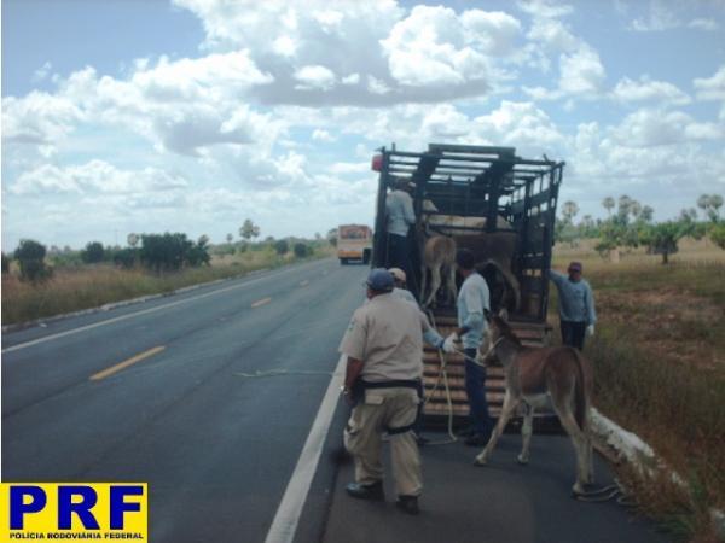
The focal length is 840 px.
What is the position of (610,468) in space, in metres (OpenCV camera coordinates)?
(2.46, 1.96, 8.28)

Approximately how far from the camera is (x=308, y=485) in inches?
294

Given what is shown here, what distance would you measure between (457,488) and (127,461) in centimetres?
329

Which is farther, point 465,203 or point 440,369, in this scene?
point 465,203

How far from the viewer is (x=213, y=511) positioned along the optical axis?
6816mm

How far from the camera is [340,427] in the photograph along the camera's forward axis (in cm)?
978

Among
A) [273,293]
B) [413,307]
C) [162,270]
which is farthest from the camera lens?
[162,270]

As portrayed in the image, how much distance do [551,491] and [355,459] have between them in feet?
5.86

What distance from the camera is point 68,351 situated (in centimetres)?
1702

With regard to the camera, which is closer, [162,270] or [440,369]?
[440,369]

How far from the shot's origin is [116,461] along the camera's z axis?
830 cm

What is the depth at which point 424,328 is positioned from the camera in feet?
25.6

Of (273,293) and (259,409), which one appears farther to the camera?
(273,293)

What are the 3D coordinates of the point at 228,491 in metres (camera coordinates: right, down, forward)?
(-1.17, 1.94, 7.34)

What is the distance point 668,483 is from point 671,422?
8.39ft

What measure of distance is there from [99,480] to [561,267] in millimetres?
44281

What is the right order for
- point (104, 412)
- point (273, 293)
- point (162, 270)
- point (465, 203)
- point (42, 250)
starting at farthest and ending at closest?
point (42, 250) → point (162, 270) → point (273, 293) → point (465, 203) → point (104, 412)

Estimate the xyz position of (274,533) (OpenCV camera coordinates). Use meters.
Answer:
(-0.66, 1.97, 6.25)

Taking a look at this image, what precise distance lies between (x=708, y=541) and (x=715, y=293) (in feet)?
74.3

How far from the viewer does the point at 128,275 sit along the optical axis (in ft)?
127

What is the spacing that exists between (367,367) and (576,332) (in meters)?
5.63

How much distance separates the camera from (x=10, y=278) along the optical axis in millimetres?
36531

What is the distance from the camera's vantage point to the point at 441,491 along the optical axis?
24.2 feet
